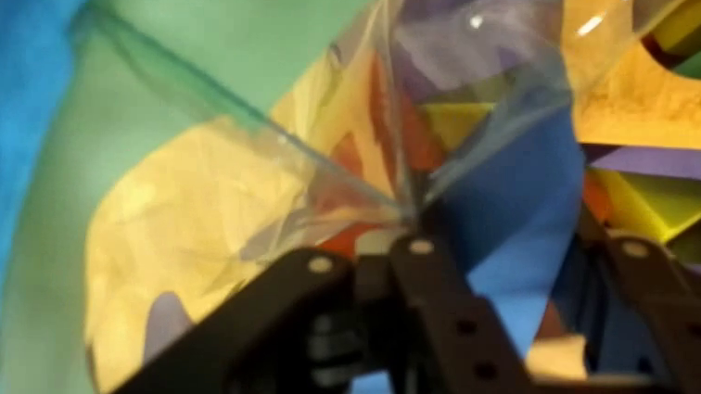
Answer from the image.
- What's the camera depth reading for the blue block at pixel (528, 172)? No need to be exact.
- It's roughly 5 inches from the lens.
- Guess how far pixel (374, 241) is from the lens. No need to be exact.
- Roughly 6 inches from the viewpoint.
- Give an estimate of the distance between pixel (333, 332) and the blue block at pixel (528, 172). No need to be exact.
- Estimated: 2 inches.
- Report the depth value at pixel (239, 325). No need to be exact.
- It's 4 inches away.
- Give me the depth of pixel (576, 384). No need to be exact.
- Around 4 inches.
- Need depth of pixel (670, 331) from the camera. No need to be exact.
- Around 4 inches.
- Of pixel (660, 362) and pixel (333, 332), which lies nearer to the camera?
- Pixel (660, 362) is closest.
